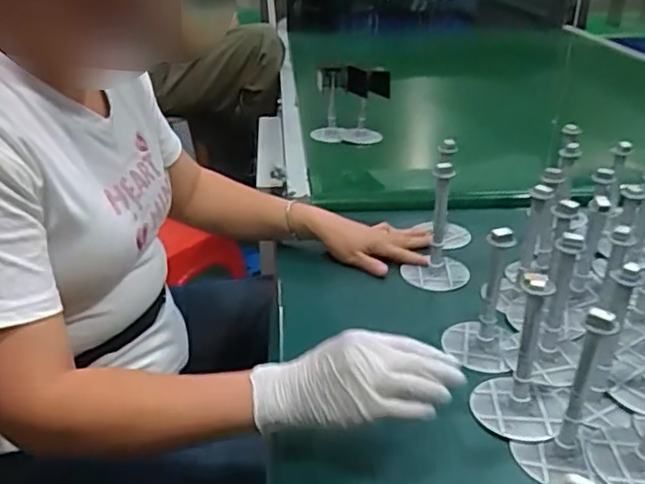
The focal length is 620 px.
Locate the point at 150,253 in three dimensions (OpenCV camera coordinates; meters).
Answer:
(-0.217, 0.014, 0.780)

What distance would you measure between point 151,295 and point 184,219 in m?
0.214

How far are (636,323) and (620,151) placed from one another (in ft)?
0.938

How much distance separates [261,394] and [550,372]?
0.332m

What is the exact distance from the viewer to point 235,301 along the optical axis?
3.371ft

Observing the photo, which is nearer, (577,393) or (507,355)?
(577,393)

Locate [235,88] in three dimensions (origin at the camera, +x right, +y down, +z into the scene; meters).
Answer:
(-0.281, -0.498, 2.010)

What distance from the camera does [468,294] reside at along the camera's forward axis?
872 mm

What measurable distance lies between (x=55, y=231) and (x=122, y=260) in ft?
0.347

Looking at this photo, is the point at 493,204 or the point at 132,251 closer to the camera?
the point at 132,251

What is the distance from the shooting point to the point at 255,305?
3.347 feet

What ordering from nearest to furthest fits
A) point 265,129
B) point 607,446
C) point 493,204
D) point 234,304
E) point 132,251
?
1. point 607,446
2. point 132,251
3. point 234,304
4. point 493,204
5. point 265,129

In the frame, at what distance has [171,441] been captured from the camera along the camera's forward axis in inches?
22.36

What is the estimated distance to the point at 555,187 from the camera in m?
0.827

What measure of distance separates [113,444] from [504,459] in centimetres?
36.2

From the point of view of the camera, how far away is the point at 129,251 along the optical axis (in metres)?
0.698

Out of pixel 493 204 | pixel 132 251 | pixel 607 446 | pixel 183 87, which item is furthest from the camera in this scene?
pixel 183 87

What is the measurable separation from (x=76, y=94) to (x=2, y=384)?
283 millimetres

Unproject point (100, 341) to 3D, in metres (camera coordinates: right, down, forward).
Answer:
(-0.256, 0.114, 0.714)

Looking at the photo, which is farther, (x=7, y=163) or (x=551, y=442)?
(x=551, y=442)

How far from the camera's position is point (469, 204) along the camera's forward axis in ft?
3.710

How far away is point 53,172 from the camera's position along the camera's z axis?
576 millimetres

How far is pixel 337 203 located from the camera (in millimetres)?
1128
